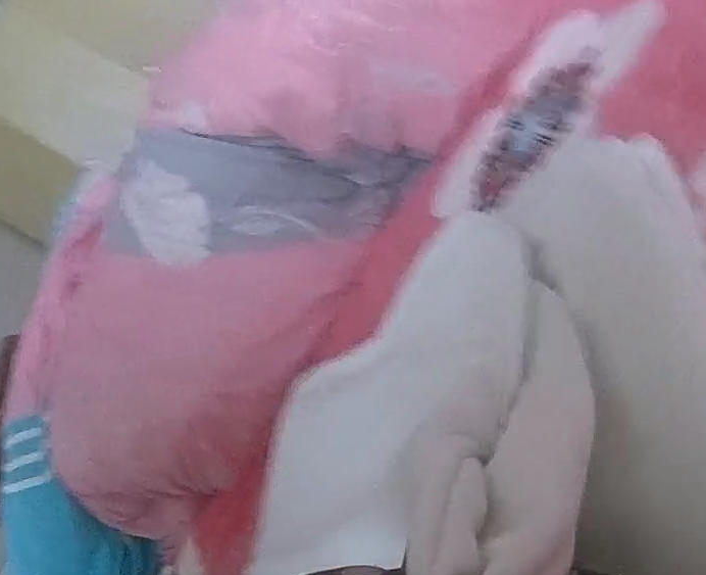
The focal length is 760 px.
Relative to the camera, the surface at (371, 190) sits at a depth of 69.6 cm.
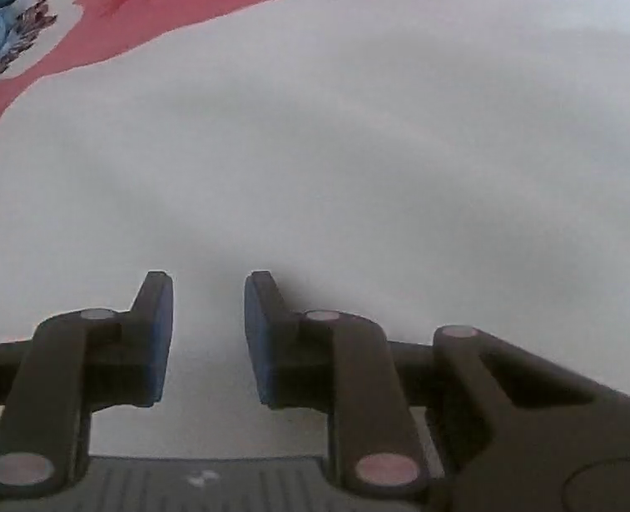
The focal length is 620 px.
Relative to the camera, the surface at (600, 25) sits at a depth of 19.0 cm.
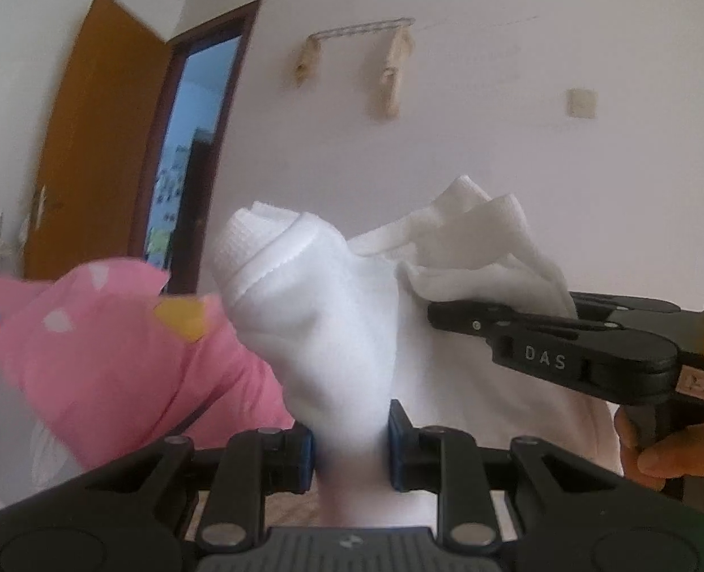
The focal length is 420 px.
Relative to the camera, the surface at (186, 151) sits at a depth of 202.3 cm.
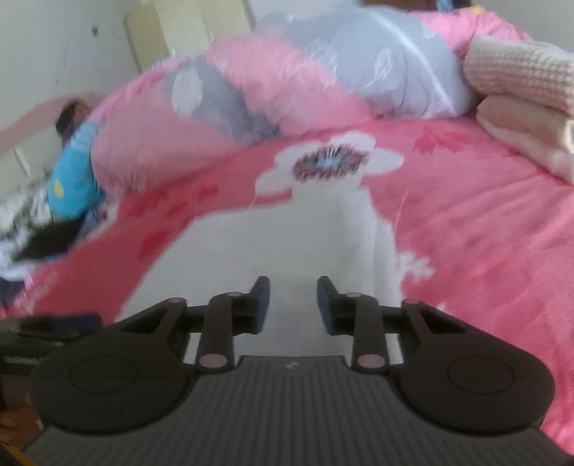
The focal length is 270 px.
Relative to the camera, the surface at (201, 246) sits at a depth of 27.4 cm.
